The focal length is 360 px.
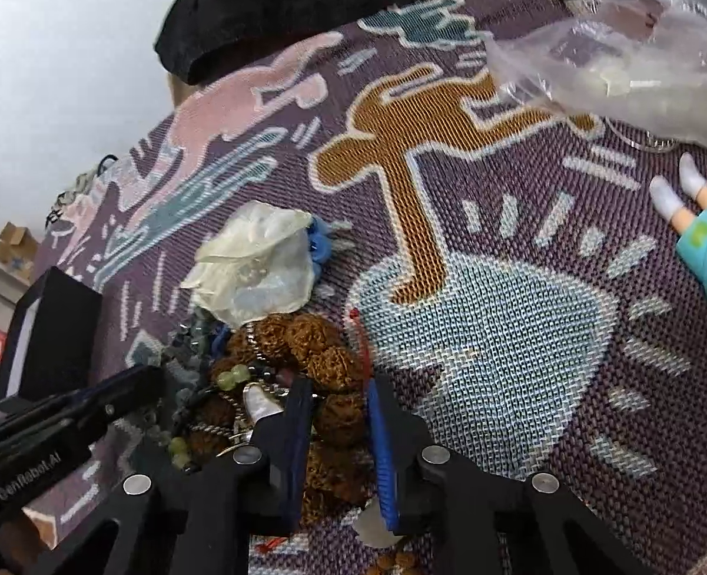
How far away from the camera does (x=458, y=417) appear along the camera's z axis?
0.120 m

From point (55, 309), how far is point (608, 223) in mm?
361

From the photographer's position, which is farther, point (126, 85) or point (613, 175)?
point (126, 85)

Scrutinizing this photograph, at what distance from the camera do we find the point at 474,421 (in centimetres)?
11.7

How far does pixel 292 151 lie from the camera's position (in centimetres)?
24.2

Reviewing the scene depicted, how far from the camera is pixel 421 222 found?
16.8cm

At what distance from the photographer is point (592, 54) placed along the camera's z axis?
0.460ft

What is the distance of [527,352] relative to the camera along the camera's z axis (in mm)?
121

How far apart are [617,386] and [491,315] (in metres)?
0.058

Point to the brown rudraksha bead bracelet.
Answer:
[325,354]

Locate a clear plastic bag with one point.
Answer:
(644, 36)

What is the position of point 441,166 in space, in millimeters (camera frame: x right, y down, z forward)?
(47, -64, 180)

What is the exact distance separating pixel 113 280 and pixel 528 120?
34.1cm

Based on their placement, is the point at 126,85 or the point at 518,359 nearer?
the point at 518,359

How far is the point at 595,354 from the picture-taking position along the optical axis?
109mm

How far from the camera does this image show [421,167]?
0.185 metres

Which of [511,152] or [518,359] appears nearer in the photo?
[518,359]

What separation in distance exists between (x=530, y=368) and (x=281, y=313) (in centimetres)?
10.2

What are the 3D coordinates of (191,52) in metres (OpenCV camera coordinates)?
(-0.231, -0.346, 0.410)
